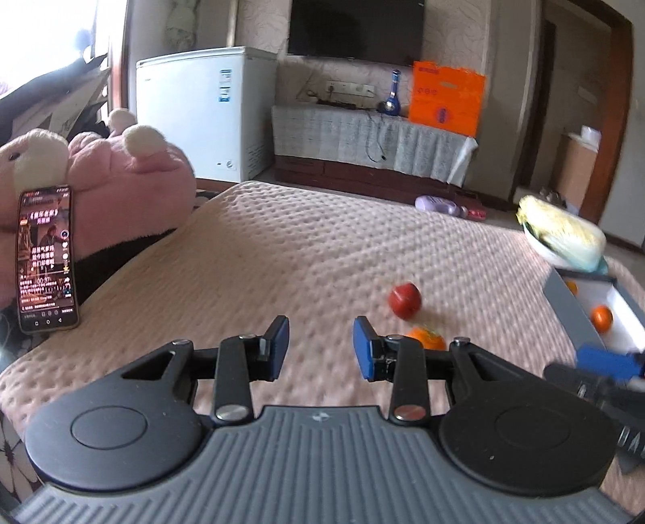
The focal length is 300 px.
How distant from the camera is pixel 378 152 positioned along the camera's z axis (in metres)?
1.677

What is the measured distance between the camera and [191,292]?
11.58 inches

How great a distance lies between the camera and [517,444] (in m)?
0.042

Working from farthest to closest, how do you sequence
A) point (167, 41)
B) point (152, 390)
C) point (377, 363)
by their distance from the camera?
point (167, 41) → point (377, 363) → point (152, 390)

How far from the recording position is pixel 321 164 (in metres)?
1.813

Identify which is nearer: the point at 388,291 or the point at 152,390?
the point at 152,390

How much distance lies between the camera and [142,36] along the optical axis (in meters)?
1.451

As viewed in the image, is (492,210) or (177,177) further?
(492,210)

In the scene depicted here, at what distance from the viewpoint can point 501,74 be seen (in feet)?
5.039

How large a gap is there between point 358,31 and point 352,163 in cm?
95.0

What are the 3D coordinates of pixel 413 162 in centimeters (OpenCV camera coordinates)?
(53.7, -53.1, 165.8)

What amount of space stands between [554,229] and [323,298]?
443 millimetres

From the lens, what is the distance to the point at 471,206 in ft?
5.788

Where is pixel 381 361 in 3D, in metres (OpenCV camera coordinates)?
(0.021, 0.039, 0.101)

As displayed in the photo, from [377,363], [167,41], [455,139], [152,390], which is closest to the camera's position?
[152,390]

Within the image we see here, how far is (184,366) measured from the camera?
8.0 centimetres

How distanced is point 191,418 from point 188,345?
0.136 feet

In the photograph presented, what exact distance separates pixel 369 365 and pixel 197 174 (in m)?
1.942

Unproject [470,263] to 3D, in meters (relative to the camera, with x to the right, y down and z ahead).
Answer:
(0.214, 0.016, 0.397)

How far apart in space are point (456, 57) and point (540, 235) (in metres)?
1.804

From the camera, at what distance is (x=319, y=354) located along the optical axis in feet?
0.816

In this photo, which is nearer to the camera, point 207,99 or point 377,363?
point 377,363

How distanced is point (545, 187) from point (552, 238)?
3345mm
